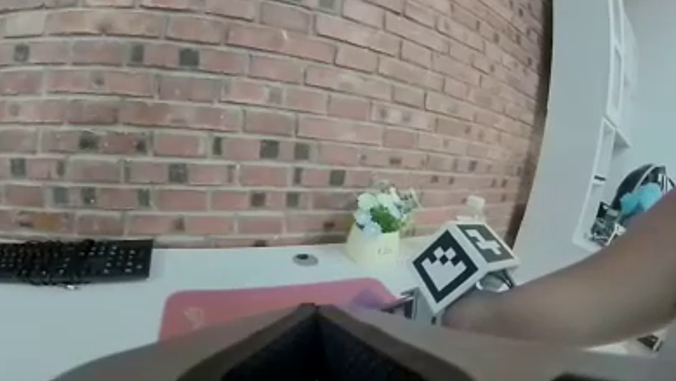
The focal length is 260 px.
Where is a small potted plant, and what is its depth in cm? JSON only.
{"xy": [381, 216], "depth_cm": 53.5}
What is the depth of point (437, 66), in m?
0.687
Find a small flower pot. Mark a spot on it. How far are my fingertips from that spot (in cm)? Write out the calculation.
Where the fingertips would meet: pixel (331, 299), depth ~ 11.0 cm
Small flower pot: pixel (365, 251), depth ~ 56.8 cm
Ahead = object depth - fingertip depth = 56.8 - 11.0 = 45.8 cm
Right of the fingertips ~ 10.9 cm
Down from the fingertips ~ 10.8 cm
Straight-line distance = sqrt(ahead**2 + right**2 + down**2) = sqrt(45.8**2 + 10.9**2 + 10.8**2) = 48.3 cm
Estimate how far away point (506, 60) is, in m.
0.804
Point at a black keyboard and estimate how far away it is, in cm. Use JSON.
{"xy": [80, 263], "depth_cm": 36.4}
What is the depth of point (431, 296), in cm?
22.3
